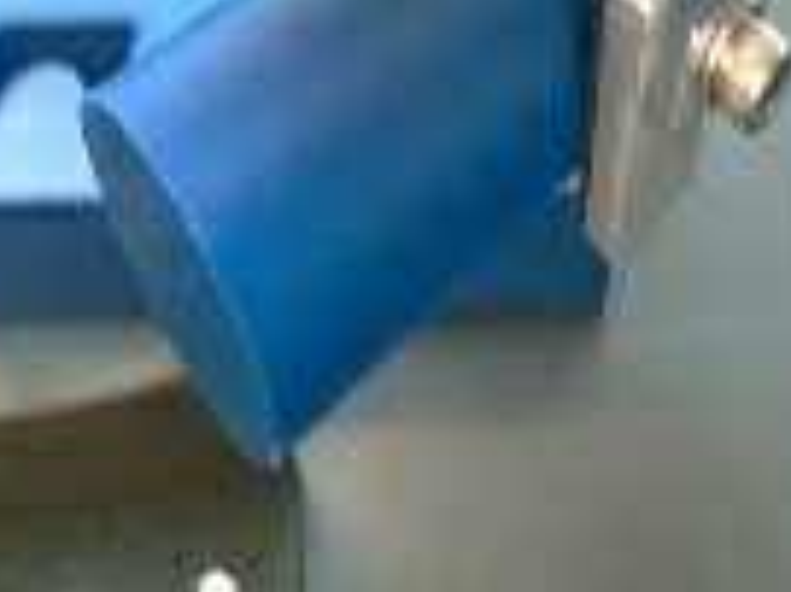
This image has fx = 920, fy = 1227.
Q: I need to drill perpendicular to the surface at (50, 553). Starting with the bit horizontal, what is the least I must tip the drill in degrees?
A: 88
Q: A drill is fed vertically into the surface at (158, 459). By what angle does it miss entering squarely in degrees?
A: 89
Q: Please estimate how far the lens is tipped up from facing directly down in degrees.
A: 33
